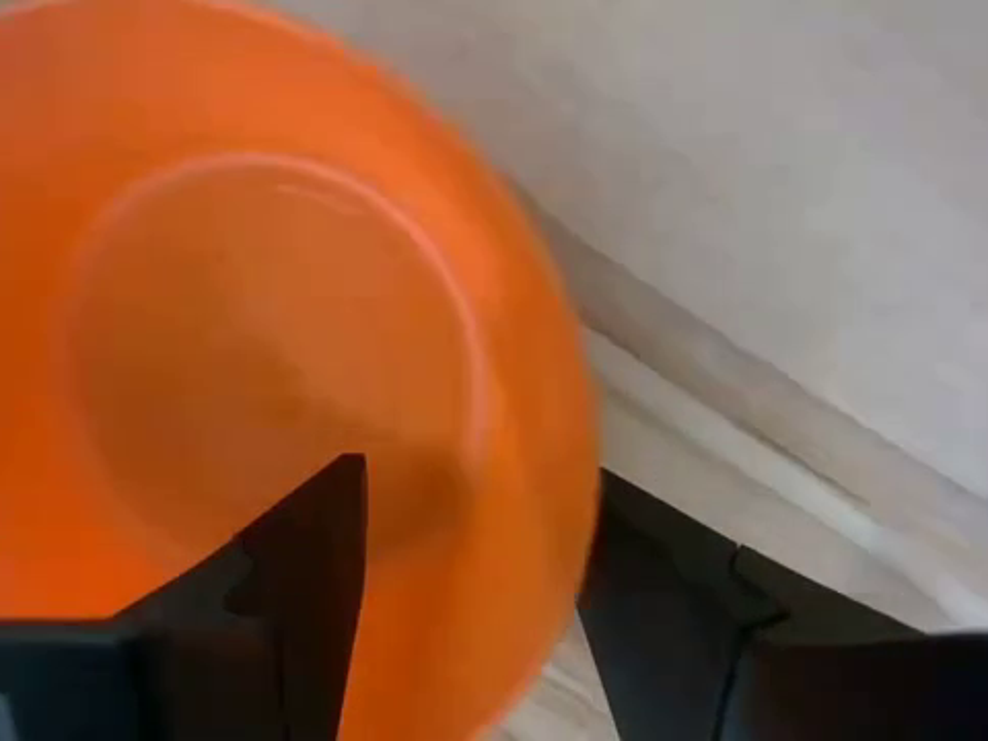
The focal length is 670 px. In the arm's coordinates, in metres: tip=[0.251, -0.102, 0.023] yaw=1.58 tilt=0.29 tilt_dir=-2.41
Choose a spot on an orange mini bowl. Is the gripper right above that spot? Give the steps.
Orange mini bowl: at (163, 371)
Spot straight below the gripper: (486, 463)
Gap right in the picture ≈ -0.066 m
Gap up in the picture ≈ 0.017 m
Picture right, in the arm's axes = (cos(yaw), sin(yaw)) = (cos(1.58), sin(1.58)) = (-0.009, 1.000)
Picture up, in the arm's axes = (-sin(yaw), cos(yaw)) = (-1.000, -0.009)
Move = gap right × picture right + gap up × picture up = -0.066 × (-0.009, 1.000) + 0.017 × (-1.000, -0.009) = (-0.016, -0.066) m
Goal = tip + move = (0.251, -0.102) + (-0.016, -0.066) = (0.235, -0.168) m
Length of the move = √((-0.016)² + (-0.066)²) = 0.068 m
Lined up (within 0.02 m)? 0.068 ≥ 0.02, so no
